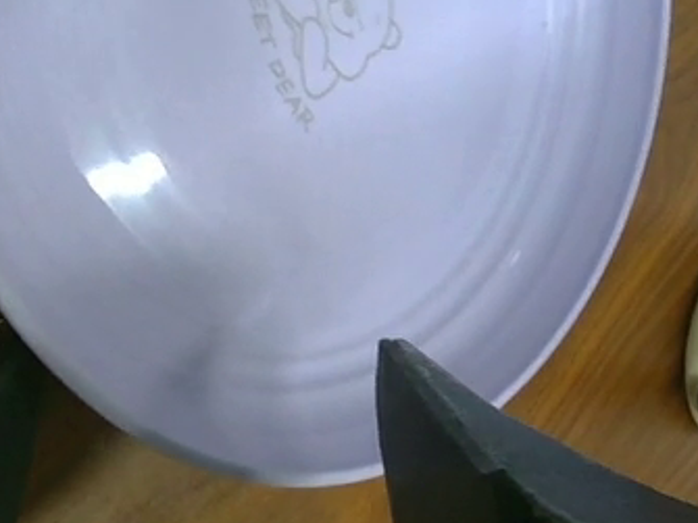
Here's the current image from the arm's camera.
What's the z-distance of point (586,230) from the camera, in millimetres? 225 millimetres.
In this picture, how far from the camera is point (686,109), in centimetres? 30.2 centimetres.
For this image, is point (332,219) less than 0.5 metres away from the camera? Yes.
